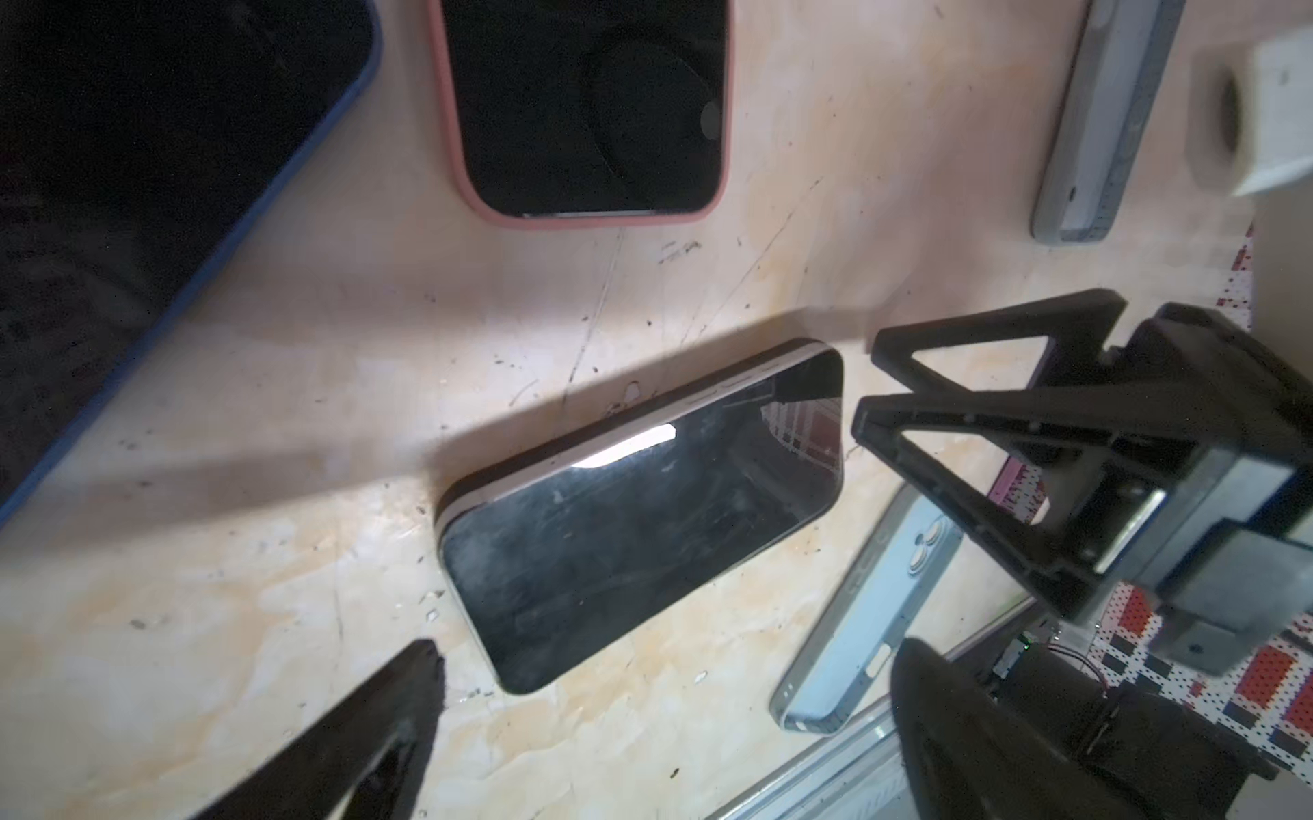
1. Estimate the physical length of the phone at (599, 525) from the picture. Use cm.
Estimated 15.3 cm.
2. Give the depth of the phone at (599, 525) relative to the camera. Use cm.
It's 14.8 cm away.
